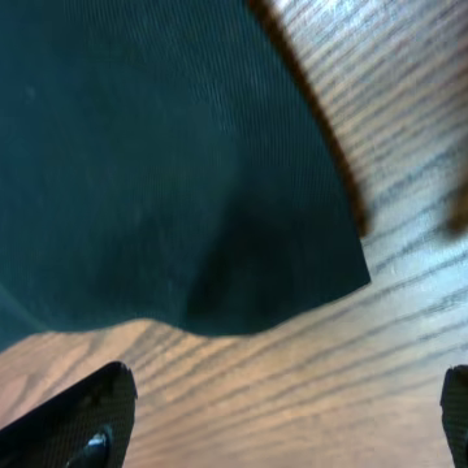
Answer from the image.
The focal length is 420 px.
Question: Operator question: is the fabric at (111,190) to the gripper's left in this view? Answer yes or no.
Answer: yes

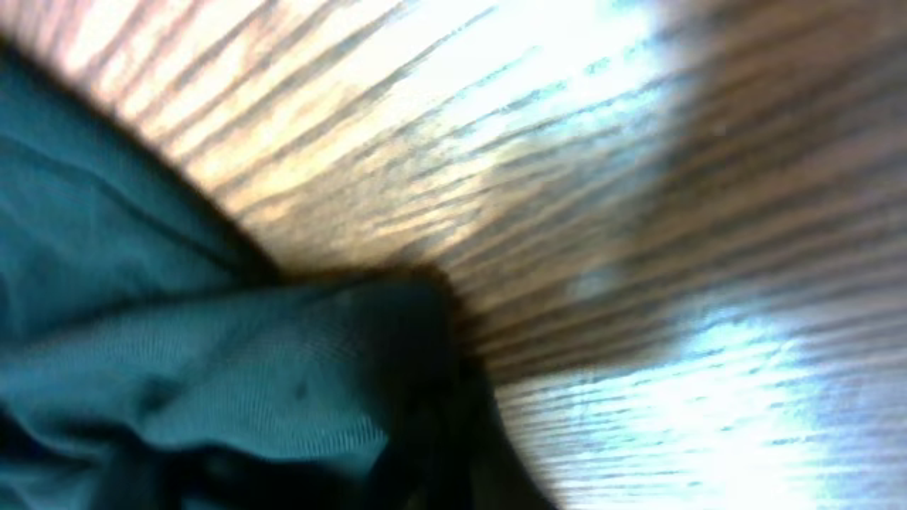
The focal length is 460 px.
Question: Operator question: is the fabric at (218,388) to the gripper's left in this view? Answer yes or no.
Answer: yes

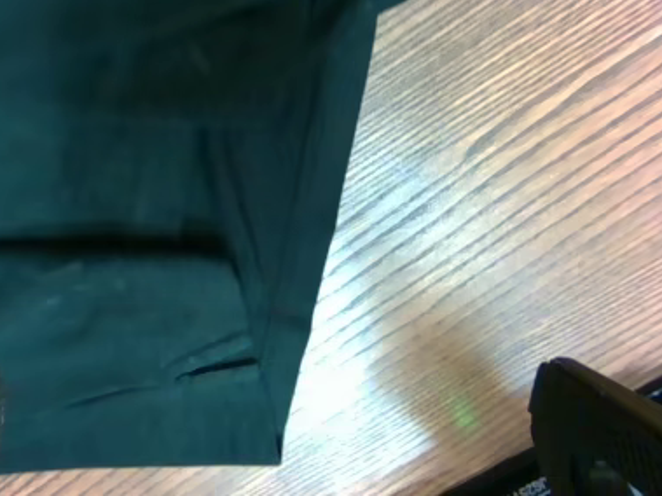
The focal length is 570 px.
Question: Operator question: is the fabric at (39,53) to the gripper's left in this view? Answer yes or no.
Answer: yes

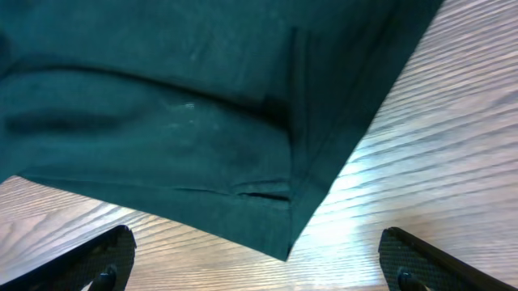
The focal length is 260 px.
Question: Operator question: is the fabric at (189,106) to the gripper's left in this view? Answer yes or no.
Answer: yes

